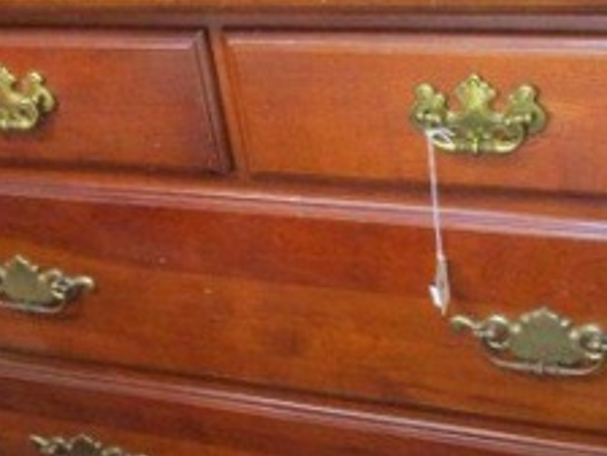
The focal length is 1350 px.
how long is the thing, the white string on tag near column 443, row 272
14.3 centimeters
